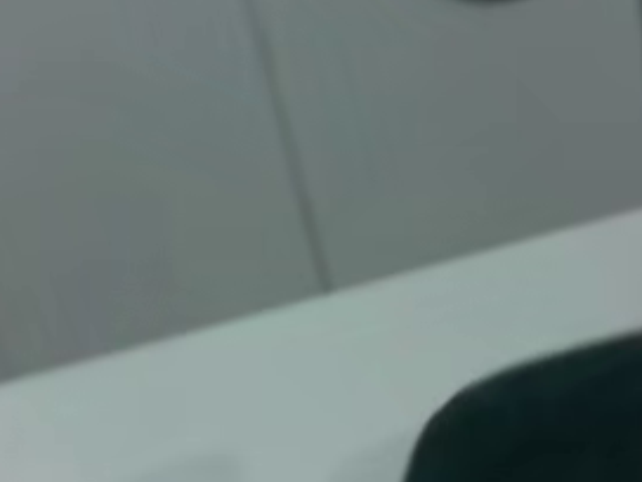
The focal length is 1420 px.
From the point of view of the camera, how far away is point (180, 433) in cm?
59.5

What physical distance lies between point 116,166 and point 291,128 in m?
0.20

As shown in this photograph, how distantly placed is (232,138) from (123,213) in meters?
0.15

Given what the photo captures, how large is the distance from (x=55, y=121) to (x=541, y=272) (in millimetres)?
973

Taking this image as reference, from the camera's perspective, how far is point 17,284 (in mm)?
1599

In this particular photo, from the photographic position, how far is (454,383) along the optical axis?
22.93 inches

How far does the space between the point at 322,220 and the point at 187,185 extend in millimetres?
153

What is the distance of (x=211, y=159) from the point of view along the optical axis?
1.55 meters

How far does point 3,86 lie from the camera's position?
151.2 centimetres

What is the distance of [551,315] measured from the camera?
2.007 feet

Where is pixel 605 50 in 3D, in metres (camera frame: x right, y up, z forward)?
(0.286, 0.191, 1.468)

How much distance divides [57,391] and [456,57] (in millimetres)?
914

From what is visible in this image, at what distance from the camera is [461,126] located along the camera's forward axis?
152.0 centimetres

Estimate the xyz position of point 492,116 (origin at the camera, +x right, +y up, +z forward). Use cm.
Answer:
(17.9, 12.9, 151.1)

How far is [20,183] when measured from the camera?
1554 mm

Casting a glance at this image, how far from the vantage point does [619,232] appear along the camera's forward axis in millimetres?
661

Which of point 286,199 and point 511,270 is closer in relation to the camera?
point 511,270

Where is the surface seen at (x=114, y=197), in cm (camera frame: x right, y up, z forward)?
(-22.7, 4.8, 156.6)

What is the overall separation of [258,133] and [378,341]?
0.93 meters
